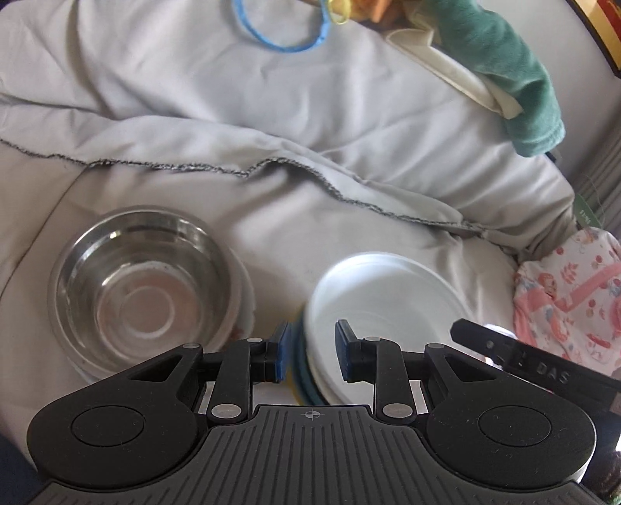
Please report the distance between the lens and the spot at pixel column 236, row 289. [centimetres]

23.2 centimetres.

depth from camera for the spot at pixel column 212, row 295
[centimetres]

26.0 centimetres.

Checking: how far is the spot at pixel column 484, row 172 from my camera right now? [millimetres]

531 millimetres.

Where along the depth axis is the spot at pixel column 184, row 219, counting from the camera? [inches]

10.1 inches.

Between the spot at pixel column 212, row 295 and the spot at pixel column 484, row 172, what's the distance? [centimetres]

58.2 centimetres.

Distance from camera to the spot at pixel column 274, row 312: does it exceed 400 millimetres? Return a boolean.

False

